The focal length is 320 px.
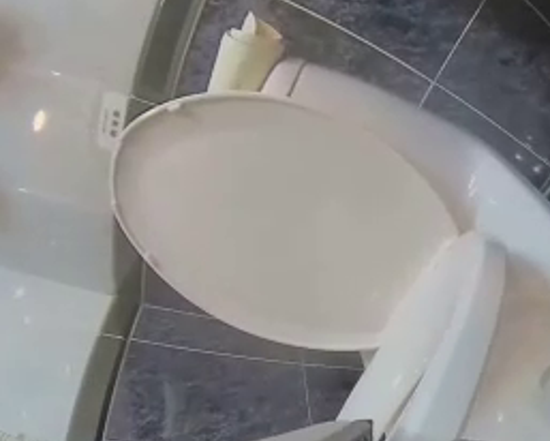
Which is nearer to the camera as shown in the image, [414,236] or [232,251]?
[414,236]

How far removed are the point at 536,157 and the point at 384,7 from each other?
0.463 metres

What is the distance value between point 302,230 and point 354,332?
0.188 meters

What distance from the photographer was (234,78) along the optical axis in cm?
46.4

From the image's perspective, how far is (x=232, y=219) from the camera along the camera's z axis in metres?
0.445

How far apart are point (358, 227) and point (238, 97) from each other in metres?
0.204

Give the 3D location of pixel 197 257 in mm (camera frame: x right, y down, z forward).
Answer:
(-109, 51, 484)

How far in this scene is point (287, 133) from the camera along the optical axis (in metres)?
0.371

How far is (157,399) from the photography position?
615 millimetres

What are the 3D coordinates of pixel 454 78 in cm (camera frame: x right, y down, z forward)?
(30.3, -27.6, 51.5)

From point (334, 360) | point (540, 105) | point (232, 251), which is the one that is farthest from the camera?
point (334, 360)

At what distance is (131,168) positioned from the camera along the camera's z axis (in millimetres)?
445

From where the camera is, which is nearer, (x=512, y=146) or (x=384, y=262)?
(x=384, y=262)

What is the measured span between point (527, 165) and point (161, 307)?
36.58 inches

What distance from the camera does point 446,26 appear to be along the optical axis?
47.4 cm

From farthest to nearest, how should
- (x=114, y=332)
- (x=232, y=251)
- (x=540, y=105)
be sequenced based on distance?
(x=114, y=332), (x=540, y=105), (x=232, y=251)

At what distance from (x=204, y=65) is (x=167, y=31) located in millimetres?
79

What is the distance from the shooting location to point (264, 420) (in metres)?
0.625

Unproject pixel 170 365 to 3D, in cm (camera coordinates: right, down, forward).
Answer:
(-23.8, 29.3, 68.8)

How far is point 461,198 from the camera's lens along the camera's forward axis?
0.373m

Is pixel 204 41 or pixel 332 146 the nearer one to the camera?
pixel 332 146

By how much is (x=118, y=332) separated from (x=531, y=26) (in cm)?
103.5

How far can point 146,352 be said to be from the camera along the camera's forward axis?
2.291 ft
